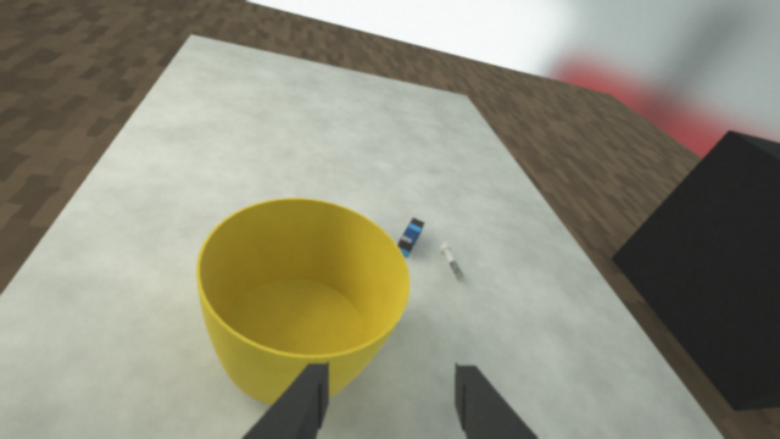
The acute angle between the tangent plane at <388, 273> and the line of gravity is 5°.
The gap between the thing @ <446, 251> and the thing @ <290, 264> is 138 mm.
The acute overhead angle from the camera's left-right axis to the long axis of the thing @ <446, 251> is 72°.
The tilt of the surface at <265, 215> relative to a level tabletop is 87°.
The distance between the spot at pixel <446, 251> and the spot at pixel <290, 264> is 209 mm.
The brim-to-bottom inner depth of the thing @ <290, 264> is 100 mm.
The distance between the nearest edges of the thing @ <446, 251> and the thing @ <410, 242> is 31 mm.
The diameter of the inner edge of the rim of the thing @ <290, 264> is 161 mm.
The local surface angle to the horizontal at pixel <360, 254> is 83°.
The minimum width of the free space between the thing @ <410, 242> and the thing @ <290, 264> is 98 mm.
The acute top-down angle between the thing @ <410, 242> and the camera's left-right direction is 69°.
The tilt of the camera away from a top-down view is 53°.
